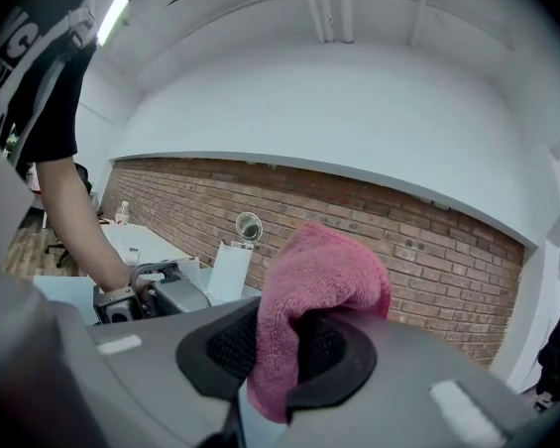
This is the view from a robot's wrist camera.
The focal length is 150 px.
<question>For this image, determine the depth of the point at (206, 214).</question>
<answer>approx. 90.3 cm</answer>
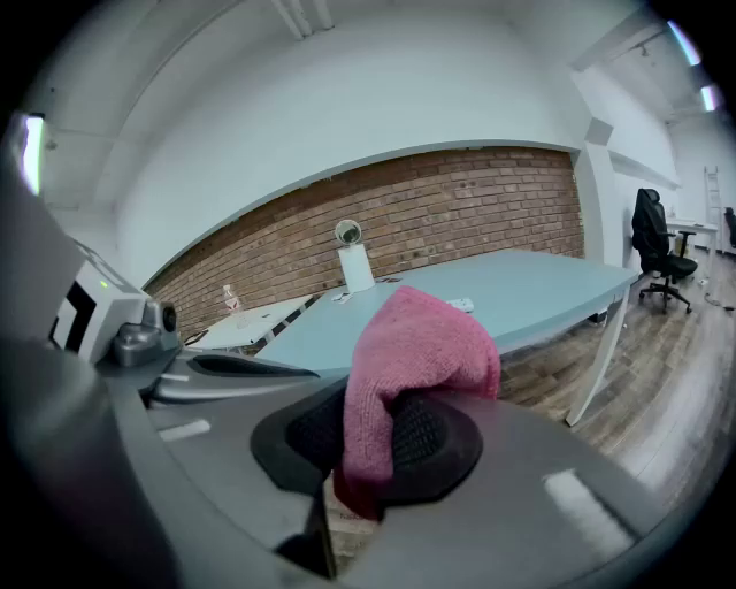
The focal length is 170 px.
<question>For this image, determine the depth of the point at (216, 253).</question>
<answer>approx. 111.3 cm</answer>
